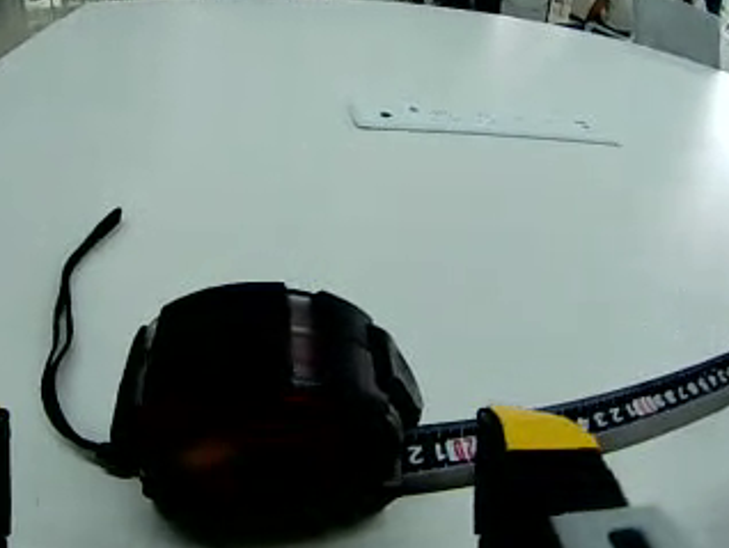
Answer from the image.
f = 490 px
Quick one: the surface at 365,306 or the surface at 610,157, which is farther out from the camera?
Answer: the surface at 610,157
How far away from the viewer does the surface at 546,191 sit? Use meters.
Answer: 0.356 m
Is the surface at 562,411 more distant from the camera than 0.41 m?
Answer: no
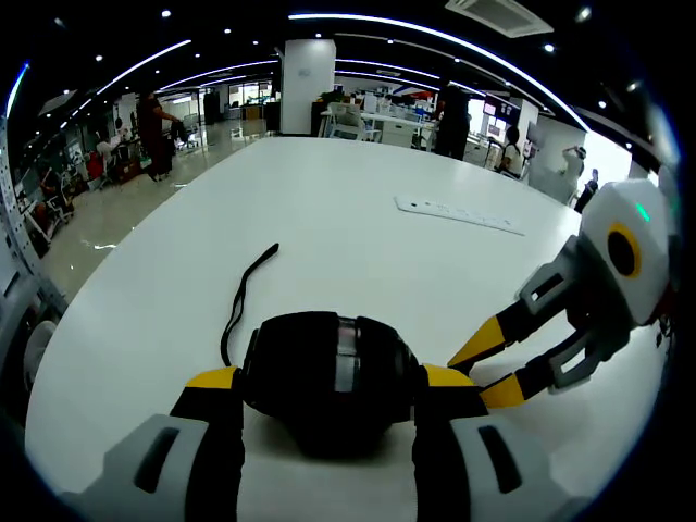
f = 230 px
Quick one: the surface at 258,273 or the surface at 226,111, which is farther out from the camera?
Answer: the surface at 226,111
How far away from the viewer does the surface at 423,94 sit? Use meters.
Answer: 4.380 m
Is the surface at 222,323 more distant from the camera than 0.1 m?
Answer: yes
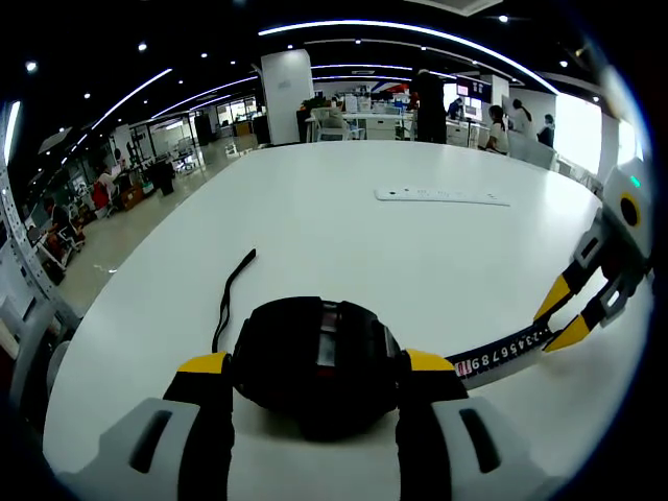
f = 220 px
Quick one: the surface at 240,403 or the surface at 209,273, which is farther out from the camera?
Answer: the surface at 209,273
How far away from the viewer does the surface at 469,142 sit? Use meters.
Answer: 2.559 m
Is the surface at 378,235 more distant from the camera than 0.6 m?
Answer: no
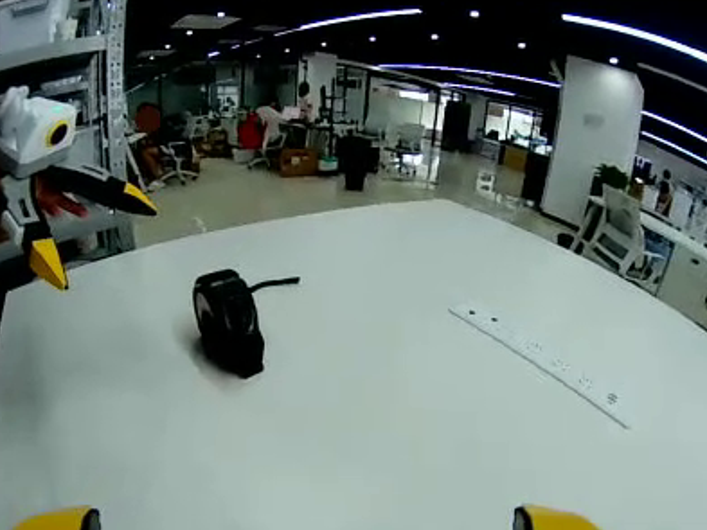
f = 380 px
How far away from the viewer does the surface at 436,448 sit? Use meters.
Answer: 0.291 m
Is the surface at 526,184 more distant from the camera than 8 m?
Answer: no
